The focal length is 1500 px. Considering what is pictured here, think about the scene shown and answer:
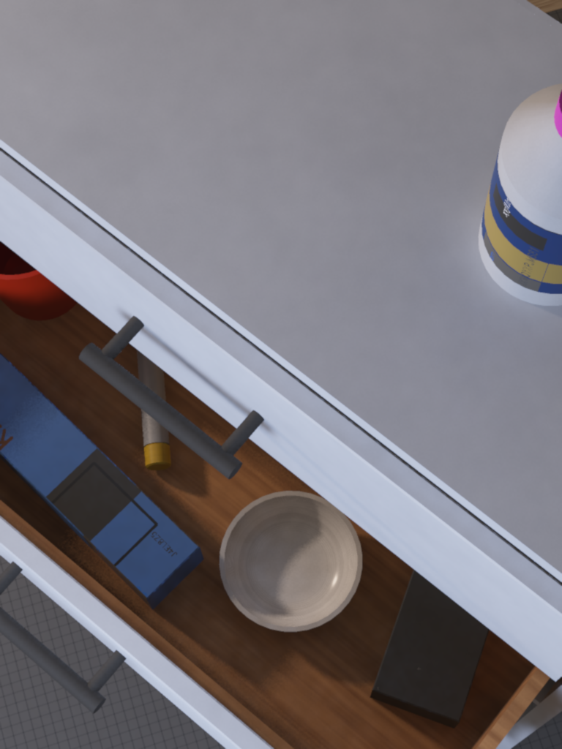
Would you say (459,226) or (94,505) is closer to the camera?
(459,226)

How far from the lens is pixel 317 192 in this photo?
0.723m

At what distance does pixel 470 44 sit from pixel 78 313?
1.185 ft

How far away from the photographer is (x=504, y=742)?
1.111m

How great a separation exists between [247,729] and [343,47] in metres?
0.356

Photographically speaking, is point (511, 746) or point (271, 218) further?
point (511, 746)

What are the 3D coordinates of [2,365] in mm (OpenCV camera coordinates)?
(-176, -6, 949)

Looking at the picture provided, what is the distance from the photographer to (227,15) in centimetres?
75.7

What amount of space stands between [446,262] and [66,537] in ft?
1.169

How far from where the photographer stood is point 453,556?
2.354ft

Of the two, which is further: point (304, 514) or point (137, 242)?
point (304, 514)

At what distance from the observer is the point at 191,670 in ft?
2.699

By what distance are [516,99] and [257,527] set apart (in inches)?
13.12

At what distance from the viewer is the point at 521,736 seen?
104.2 centimetres

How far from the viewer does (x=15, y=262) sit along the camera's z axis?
1.007m

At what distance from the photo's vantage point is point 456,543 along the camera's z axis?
694 mm

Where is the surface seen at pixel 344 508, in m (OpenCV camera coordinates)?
(0.034, 0.072, 0.800)

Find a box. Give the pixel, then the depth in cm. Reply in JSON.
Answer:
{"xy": [430, 655], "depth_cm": 88.5}
